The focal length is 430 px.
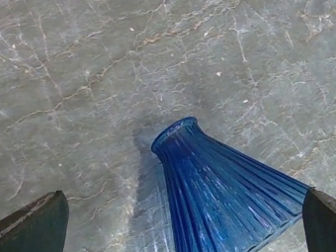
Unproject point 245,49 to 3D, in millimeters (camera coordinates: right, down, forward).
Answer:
(53, -52, 292)

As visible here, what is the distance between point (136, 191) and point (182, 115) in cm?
5.6

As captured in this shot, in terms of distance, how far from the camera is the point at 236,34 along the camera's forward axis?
292 mm

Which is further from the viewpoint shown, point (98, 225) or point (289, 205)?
point (98, 225)

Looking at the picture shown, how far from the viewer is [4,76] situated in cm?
23.5

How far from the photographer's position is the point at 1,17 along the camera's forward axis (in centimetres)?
23.9

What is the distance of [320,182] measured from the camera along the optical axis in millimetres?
301

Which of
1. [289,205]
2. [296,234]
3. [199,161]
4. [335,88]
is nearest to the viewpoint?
[289,205]

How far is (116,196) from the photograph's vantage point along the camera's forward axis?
24.8 cm

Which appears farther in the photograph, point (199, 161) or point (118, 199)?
point (118, 199)

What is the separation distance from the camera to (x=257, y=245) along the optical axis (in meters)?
0.184

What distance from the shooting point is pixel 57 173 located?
0.238 meters

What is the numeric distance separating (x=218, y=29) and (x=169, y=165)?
10.5 cm

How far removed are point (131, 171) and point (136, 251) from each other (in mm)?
47

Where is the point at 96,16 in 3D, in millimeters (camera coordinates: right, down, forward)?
(-42, -64, 258)

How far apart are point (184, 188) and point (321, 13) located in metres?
0.187

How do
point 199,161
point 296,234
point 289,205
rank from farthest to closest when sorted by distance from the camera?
1. point 296,234
2. point 199,161
3. point 289,205

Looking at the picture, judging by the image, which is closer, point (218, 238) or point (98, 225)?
point (218, 238)

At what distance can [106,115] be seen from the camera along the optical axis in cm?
25.2

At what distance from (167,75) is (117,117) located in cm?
4.2

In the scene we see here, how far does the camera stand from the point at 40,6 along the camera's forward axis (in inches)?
9.73

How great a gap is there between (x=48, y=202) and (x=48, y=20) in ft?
0.486

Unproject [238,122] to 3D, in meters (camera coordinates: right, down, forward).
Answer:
(0.047, -0.002, 0.284)
